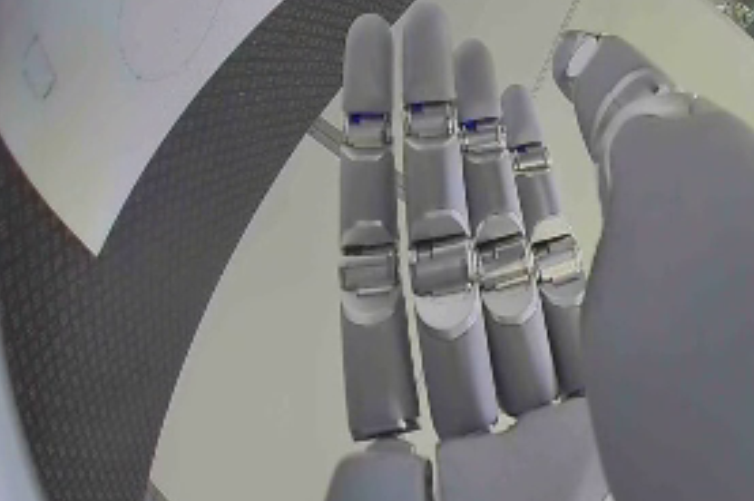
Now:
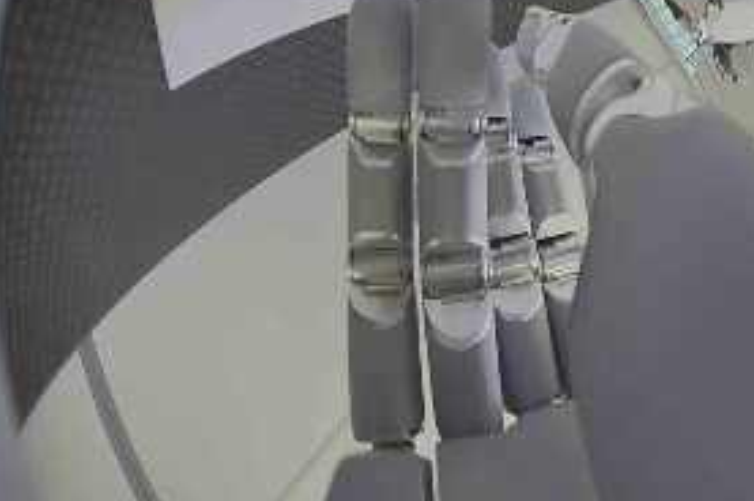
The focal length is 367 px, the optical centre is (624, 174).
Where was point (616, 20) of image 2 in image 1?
out of view
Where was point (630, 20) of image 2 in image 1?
out of view
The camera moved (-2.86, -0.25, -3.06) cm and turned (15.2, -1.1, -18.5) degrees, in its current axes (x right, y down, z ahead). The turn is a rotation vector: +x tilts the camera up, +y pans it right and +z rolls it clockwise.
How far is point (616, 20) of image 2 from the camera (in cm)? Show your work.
Match in image 1: out of view, so can't triangulate
Depth ≈ 127.1 cm
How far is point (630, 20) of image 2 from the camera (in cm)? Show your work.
Match in image 1: out of view, so can't triangulate
Depth ≈ 129.8 cm
